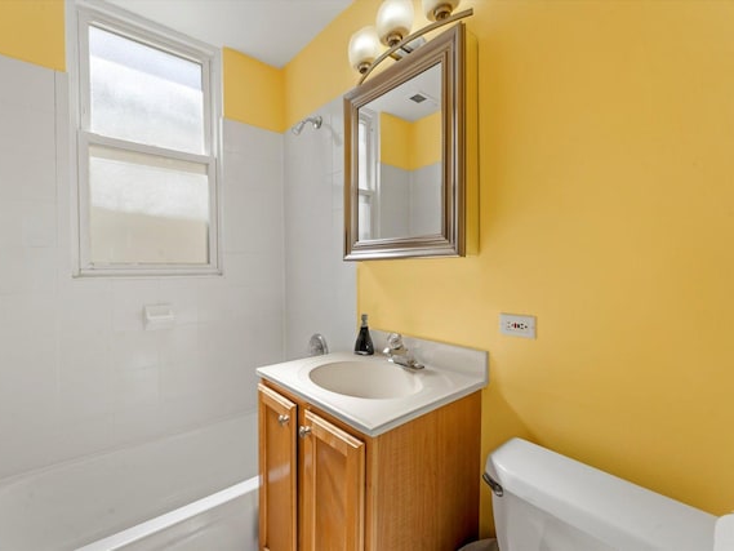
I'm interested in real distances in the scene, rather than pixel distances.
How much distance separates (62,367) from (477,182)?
1952 millimetres

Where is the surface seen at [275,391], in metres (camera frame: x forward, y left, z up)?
(1.26, 0.34, -0.43)

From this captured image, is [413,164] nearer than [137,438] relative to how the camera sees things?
Yes

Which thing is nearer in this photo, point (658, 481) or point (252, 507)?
point (658, 481)

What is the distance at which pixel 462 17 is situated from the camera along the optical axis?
3.89 feet

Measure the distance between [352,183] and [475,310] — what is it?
792 millimetres

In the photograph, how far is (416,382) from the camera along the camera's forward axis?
1.20 meters

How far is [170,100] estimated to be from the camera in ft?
6.20

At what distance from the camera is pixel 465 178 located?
1.16 m

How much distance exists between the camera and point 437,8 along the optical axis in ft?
3.95

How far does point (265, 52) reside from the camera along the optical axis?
2.04 m

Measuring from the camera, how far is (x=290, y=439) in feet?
3.77

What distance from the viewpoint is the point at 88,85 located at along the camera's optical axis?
5.24 feet

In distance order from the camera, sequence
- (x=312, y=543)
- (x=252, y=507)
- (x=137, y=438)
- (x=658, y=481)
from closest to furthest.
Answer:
(x=658, y=481), (x=312, y=543), (x=252, y=507), (x=137, y=438)

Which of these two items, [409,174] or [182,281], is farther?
[182,281]

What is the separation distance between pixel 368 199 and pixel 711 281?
1120 millimetres

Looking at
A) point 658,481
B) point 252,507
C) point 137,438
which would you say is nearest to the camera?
point 658,481

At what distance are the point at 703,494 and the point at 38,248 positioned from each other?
93.6 inches

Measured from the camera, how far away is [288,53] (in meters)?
2.06

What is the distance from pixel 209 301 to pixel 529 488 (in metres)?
1.78

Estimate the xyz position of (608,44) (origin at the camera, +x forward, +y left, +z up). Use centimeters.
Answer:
(94, -63, 61)

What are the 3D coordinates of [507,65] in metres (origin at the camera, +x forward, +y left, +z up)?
(1.13, -0.45, 0.68)

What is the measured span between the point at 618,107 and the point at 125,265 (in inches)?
82.0
